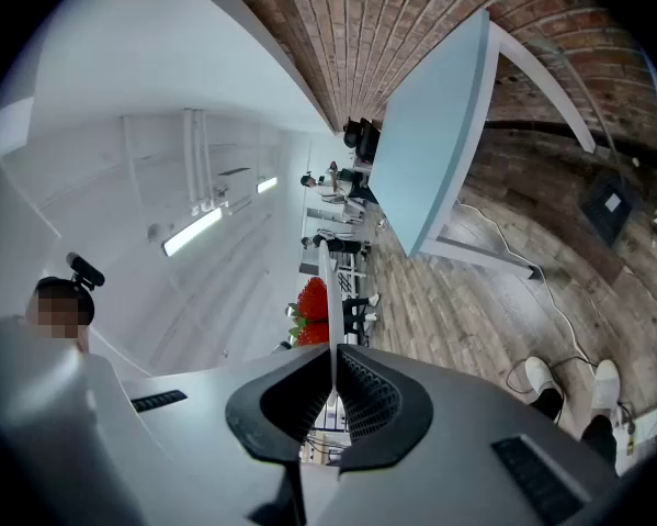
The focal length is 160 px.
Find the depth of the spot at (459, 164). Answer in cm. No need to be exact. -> 30 centimeters
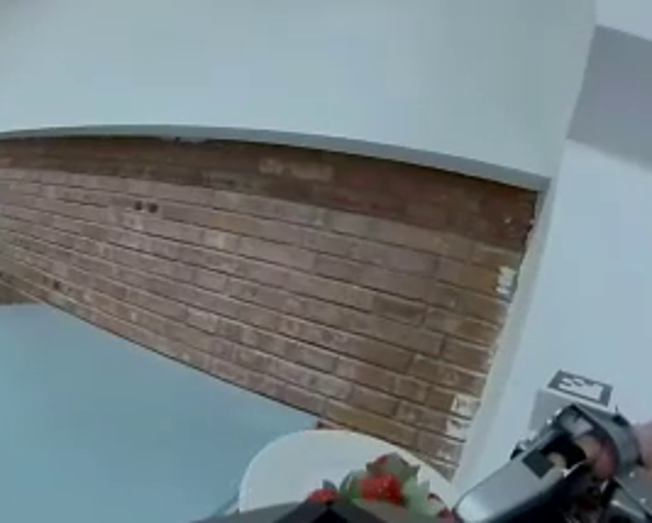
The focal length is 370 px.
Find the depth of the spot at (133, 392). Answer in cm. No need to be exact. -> 74 centimeters
